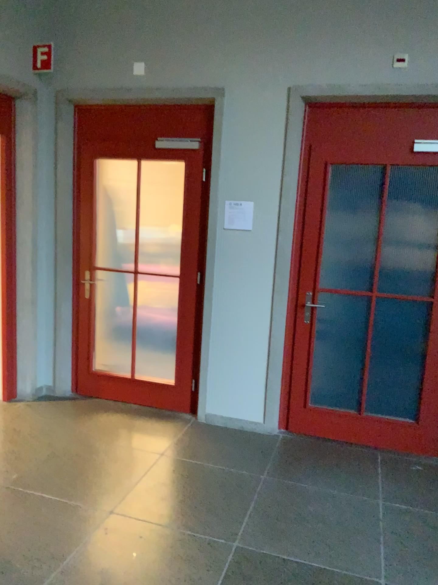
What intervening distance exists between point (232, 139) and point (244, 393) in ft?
6.10

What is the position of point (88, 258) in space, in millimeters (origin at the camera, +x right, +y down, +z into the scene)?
(-1055, -227, 3971)

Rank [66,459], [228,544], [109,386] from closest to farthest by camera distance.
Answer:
[228,544] → [66,459] → [109,386]

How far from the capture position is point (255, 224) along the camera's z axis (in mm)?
3486

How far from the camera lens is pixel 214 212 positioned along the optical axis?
3.58 meters

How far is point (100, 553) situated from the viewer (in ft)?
7.36

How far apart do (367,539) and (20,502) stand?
5.90ft

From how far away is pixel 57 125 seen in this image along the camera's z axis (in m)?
3.88

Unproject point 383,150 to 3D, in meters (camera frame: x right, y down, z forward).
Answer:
(1.10, -0.90, 3.23)

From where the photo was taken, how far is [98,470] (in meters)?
2.90

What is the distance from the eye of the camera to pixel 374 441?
347 cm

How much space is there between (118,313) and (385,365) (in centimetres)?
246

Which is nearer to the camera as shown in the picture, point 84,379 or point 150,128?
point 150,128

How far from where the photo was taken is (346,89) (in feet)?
10.5

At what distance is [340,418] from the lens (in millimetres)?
3539

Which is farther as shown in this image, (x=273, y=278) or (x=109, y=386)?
(x=109, y=386)

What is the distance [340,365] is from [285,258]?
2.85 feet

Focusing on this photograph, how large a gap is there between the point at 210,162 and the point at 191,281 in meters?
0.90

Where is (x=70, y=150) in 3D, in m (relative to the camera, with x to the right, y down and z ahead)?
(-1.18, -1.08, 3.90)

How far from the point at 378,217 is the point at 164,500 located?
2245 mm

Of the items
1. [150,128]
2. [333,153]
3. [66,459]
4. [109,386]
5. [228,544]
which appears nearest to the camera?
[228,544]

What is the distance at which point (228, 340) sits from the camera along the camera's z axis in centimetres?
365

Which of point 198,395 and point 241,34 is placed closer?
point 241,34
